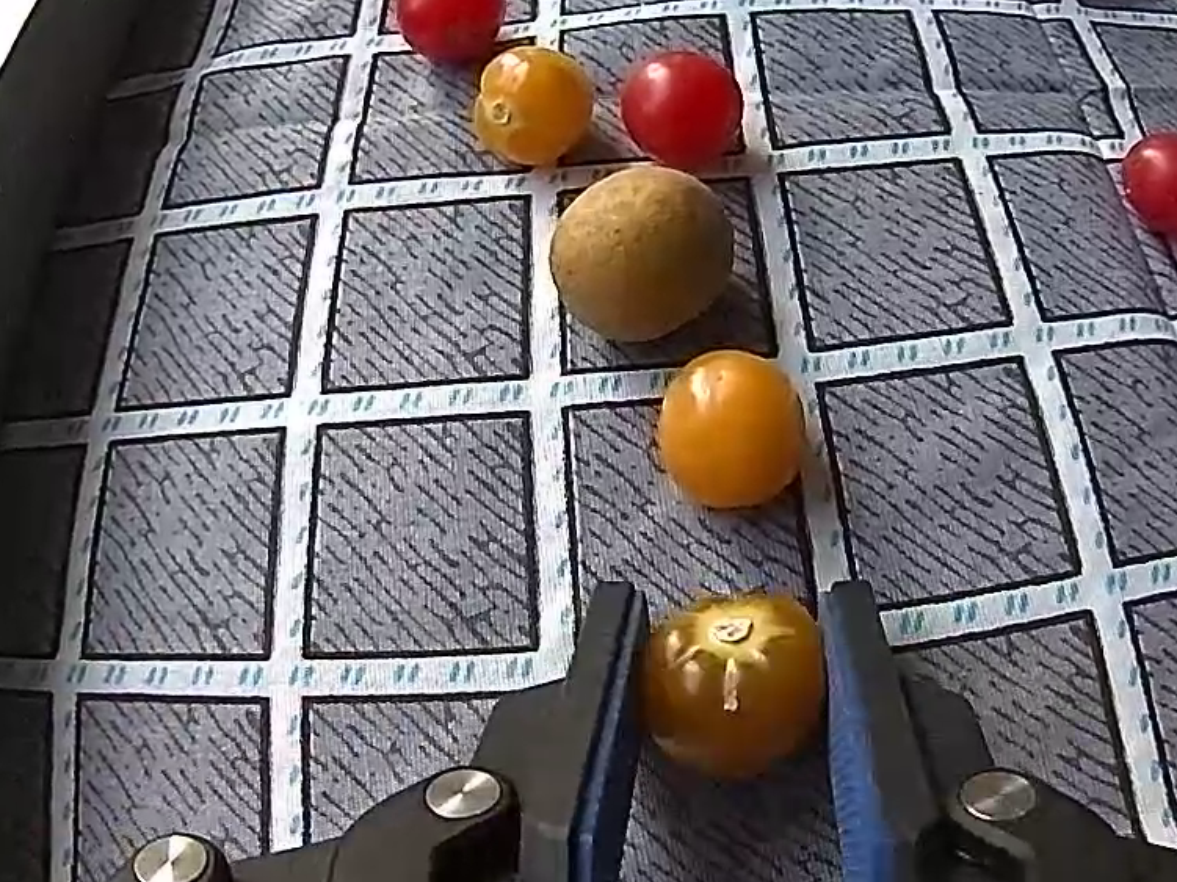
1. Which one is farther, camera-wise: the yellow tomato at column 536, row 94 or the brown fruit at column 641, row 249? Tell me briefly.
The yellow tomato.
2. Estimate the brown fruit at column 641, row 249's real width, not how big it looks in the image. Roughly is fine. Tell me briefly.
About 3 centimeters, judging by the image.
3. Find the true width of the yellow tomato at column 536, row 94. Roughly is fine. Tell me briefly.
Roughly 2 centimeters.
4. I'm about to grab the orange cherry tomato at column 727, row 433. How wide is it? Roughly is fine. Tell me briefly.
2 centimeters or so.
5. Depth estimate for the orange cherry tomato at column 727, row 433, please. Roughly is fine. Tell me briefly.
Approximately 13 centimeters.
